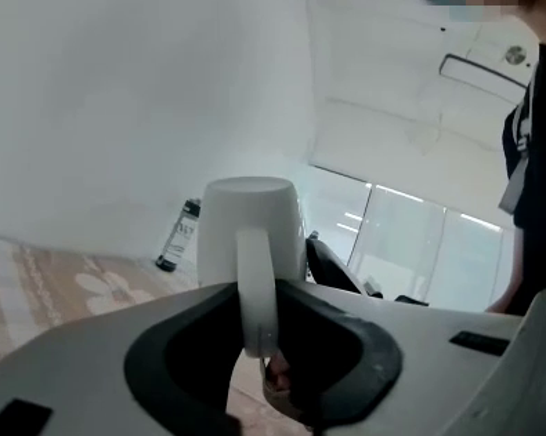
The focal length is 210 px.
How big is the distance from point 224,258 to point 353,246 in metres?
3.160

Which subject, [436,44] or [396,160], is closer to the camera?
[436,44]

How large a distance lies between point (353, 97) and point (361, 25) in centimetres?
114.1

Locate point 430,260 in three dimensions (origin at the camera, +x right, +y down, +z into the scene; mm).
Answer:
(2281, 702, 2711)

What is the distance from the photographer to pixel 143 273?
531 millimetres

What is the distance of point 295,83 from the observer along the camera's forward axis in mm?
1326

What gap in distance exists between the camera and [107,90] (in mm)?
308

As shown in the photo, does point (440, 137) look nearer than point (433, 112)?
No

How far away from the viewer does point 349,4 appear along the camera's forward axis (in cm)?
129.0

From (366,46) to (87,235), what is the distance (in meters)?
2.782

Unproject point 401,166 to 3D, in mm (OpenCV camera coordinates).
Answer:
(1846, -671, 2657)

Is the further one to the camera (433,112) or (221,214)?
(433,112)

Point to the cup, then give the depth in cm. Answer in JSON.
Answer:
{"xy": [250, 222], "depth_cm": 10.6}

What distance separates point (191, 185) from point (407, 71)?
267.3cm

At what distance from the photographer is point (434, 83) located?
178.2 centimetres

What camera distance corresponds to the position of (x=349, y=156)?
2.785 meters

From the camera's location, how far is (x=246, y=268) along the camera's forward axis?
0.100 metres

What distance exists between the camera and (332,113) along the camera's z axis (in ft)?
9.049
